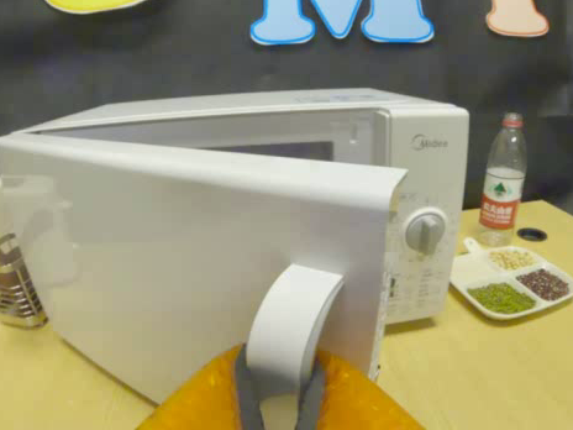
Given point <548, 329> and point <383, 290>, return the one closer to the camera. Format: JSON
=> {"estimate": "point <383, 290>"}
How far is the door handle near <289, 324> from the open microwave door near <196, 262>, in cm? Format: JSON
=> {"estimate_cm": 6.2}
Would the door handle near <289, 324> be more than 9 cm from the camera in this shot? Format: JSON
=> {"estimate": true}
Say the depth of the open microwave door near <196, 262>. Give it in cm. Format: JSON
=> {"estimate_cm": 17.0}
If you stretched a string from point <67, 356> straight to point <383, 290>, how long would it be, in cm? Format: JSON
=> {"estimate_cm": 41.1}
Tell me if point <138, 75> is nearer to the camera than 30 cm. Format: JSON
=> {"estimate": false}
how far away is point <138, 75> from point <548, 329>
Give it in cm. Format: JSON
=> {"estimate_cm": 77.4}
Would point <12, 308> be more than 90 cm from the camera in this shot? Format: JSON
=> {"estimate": false}
